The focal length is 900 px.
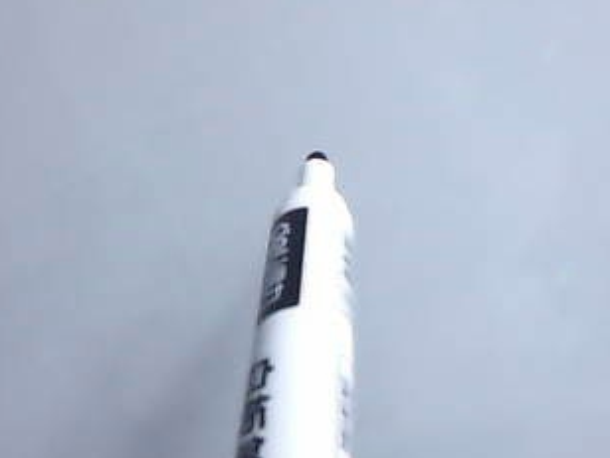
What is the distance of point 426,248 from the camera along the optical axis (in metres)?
0.35

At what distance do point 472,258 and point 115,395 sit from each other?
0.17 metres

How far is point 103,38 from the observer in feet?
1.16

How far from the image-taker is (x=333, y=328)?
0.448 feet

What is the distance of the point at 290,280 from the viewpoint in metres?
0.14

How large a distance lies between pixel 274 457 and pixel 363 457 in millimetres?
279

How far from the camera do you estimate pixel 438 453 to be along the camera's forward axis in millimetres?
375

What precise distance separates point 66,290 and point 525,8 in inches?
8.51

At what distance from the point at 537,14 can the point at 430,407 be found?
6.39 inches

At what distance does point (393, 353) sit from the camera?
1.198ft

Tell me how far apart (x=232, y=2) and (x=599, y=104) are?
143mm

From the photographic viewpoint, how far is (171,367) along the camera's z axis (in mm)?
386

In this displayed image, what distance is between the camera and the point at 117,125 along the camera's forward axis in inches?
14.02

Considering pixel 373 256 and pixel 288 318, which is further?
pixel 373 256

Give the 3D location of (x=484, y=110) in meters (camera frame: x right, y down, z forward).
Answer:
(0.067, -0.044, 0.330)

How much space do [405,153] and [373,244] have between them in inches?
1.53

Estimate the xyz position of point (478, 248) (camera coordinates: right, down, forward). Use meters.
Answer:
(0.067, 0.008, 0.344)

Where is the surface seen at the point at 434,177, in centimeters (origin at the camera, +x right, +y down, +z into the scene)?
(4.9, -2.0, 33.9)

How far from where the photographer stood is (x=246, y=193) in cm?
35.4

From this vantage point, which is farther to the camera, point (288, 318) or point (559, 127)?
point (559, 127)

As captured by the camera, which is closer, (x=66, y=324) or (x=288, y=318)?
(x=288, y=318)
